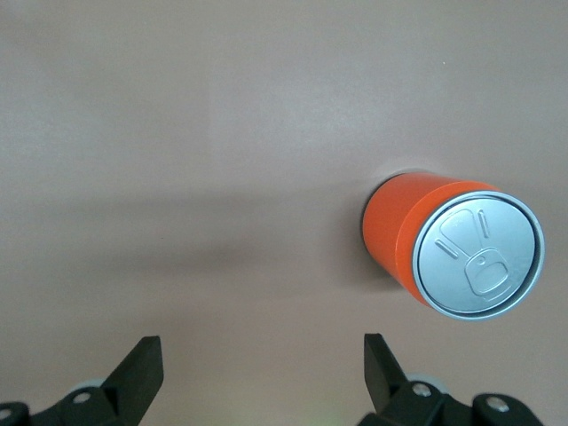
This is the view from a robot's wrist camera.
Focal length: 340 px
- Tell me how far into the scene the surface at (468, 102) sits, measured from the camera. Round it.
- 23 inches
- please estimate depth for the surface at (201, 175)
Round it.
- 23 inches
- Could you estimate how far the surface at (171, 279) is from the camera? Round it.
- 24 inches
- How far from the surface at (201, 175) is the surface at (117, 326)? Round it.
- 13 inches
- Work out how far the surface at (117, 326) is from the camera's viewpoint. Round it.
- 25 inches
- is the surface at (555, 254) nearer to camera compared to the surface at (274, 34)
Return a boolean.
- false
- What is the depth value of the surface at (97, 117)? Round it.
- 22 inches
